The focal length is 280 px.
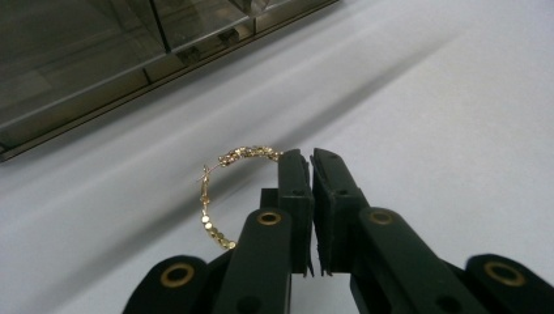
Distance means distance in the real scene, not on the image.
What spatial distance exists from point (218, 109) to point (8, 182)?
0.105 meters

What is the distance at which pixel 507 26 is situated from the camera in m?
0.209

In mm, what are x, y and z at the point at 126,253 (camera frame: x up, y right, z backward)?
(-42, -66, -122)

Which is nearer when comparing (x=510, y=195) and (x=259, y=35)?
(x=510, y=195)

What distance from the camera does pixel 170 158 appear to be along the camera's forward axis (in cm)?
14.4

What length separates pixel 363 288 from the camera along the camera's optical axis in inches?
2.81

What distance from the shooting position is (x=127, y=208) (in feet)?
0.430

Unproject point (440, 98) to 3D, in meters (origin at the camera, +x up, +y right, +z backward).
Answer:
(0.036, 0.100, -0.173)

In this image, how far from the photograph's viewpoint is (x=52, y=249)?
121 millimetres

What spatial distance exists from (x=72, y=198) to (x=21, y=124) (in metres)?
0.040

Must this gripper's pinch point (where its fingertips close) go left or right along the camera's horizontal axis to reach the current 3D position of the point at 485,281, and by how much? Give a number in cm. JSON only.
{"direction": "right", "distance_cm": 3.0}

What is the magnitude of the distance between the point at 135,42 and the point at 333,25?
0.426 feet

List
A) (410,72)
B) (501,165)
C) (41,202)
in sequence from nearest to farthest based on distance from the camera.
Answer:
(41,202) < (501,165) < (410,72)

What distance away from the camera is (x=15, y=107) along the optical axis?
0.122 metres

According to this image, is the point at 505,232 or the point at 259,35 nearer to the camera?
the point at 505,232

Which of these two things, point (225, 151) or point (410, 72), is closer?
point (225, 151)

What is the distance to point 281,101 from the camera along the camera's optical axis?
0.165 m

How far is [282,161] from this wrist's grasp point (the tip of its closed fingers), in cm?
2.0

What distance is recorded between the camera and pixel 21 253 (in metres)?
0.120

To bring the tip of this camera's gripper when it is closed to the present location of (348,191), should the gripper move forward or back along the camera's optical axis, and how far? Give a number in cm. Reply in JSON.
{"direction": "back", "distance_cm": 3.5}

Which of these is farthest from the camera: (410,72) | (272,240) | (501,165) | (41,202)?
(410,72)

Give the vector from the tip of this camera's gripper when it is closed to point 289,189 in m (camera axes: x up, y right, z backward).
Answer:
(-0.002, -0.006, 0.032)

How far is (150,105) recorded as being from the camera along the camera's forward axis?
0.158 metres

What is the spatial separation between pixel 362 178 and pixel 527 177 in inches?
3.58

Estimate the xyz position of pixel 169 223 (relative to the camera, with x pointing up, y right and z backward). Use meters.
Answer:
(-0.030, -0.049, -0.129)

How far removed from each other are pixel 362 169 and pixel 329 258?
7.8 cm

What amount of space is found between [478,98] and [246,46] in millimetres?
150
